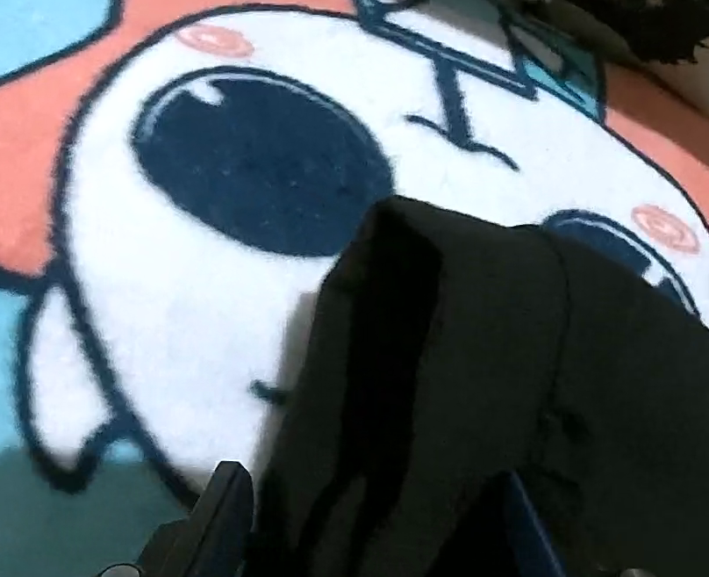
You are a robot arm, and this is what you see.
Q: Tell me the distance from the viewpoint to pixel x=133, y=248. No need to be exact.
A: 17 cm
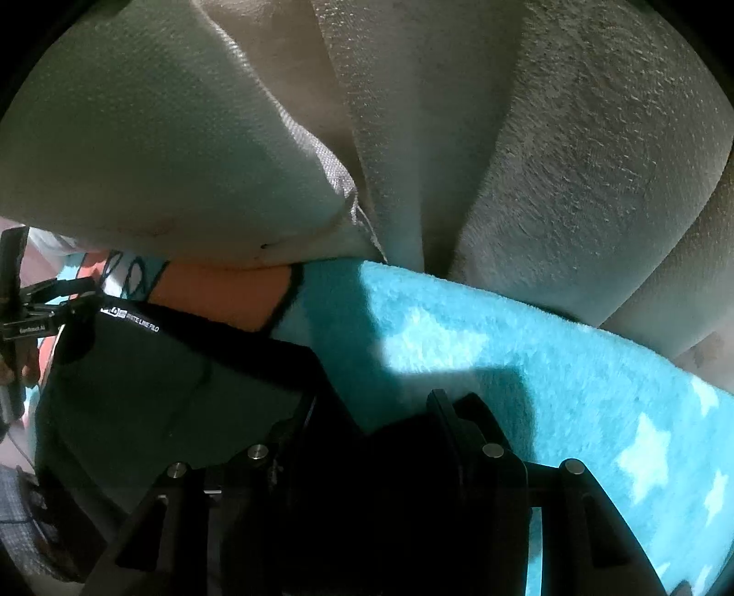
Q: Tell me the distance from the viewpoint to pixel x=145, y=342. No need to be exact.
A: 15 cm
